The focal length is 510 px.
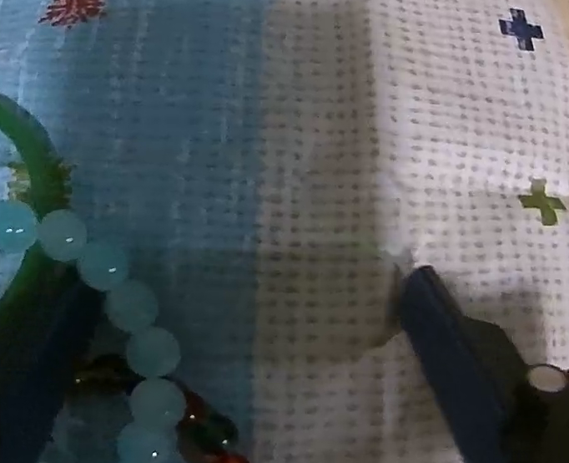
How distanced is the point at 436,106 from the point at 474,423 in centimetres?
8.9

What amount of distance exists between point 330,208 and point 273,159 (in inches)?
0.75

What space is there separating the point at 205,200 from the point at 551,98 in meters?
0.11

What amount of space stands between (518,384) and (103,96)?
0.391 feet

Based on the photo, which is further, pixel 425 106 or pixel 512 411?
pixel 425 106

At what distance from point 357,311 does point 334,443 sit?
3.2 centimetres

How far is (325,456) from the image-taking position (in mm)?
111

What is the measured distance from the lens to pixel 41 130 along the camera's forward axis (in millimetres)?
124

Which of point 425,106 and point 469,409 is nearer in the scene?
point 469,409

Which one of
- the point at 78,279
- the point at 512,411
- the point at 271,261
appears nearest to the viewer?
the point at 512,411

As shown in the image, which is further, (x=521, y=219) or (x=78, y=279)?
(x=521, y=219)

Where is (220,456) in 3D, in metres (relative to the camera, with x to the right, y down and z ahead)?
(-0.013, 0.051, 0.107)

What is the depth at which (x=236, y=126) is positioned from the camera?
0.424 ft

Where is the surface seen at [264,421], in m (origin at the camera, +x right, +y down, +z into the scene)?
(-0.004, 0.044, 0.112)

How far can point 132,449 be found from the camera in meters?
0.11

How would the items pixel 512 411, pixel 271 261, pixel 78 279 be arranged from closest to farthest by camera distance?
pixel 512 411, pixel 78 279, pixel 271 261

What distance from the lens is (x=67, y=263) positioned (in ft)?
0.36

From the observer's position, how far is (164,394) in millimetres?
109

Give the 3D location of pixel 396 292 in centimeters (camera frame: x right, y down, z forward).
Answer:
(2.7, 1.5, 12.3)

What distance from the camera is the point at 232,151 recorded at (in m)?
0.13

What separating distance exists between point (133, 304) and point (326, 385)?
4.7cm

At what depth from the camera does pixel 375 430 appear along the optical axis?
114 mm

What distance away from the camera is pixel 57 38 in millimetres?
132
